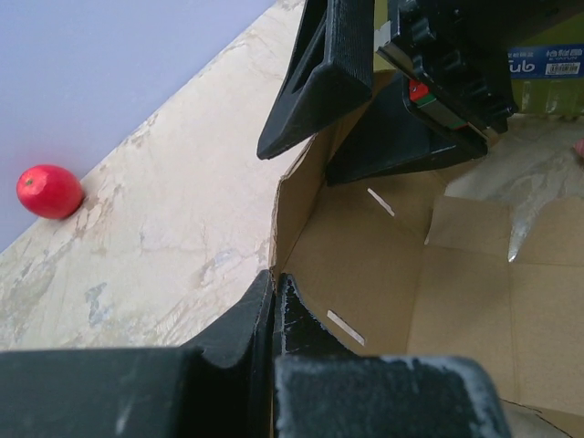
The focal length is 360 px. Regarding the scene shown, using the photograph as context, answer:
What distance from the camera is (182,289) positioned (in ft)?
1.180

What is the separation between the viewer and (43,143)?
0.521 m

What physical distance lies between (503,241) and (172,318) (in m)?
0.297

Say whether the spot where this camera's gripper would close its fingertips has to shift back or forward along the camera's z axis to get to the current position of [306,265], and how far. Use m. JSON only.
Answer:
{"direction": "forward", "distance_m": 0.035}

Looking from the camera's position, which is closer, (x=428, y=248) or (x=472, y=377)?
(x=472, y=377)

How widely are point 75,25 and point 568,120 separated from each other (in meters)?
0.592

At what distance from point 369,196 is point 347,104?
0.336 ft

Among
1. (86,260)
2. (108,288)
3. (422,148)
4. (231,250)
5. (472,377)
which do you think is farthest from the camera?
(86,260)

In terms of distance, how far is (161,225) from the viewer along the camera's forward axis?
427mm

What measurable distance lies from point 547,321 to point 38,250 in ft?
1.984

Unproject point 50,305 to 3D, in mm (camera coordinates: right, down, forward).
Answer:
(-303, 102, 431)

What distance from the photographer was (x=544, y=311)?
218 mm

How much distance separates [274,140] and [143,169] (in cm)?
40.8

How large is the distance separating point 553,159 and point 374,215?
0.548 ft

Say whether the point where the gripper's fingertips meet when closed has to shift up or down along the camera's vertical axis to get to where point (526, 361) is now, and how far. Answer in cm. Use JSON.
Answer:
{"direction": "down", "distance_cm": 5.9}

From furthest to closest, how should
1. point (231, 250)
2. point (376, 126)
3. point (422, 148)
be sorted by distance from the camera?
point (231, 250)
point (376, 126)
point (422, 148)

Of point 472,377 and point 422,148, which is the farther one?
point 422,148

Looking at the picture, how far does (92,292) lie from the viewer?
0.412m

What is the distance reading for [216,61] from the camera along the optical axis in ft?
1.976

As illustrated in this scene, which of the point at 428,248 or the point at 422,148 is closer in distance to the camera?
the point at 422,148

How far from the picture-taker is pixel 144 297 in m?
0.375

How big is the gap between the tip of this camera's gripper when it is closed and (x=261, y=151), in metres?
0.066

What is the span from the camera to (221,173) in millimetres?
435

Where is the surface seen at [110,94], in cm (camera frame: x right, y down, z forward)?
(-29.0, -19.8, 54.7)

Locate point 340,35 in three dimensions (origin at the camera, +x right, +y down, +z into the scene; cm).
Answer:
(1.5, -6.4, 12.1)

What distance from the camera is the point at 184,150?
0.495m

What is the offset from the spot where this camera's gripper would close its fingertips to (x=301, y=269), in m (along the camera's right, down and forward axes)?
(0.010, 0.000, 0.033)
